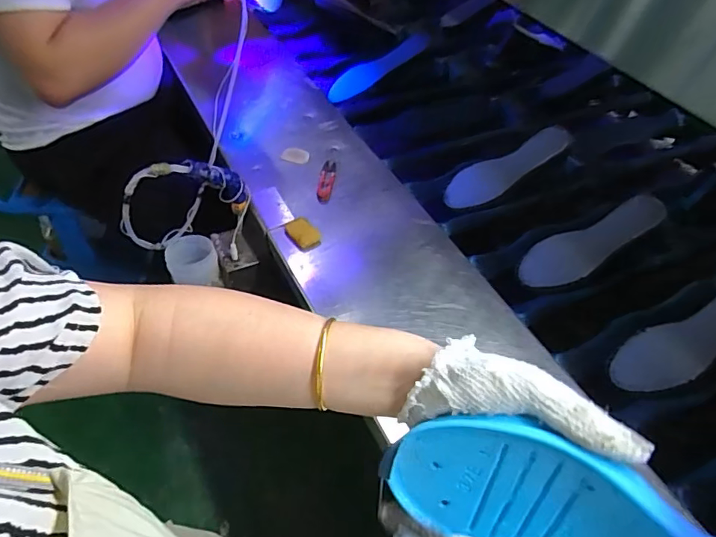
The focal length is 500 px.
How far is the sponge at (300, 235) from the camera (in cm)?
71.4
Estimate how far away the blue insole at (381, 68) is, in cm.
107.8
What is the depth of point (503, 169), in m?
0.85
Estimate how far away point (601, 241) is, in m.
0.74
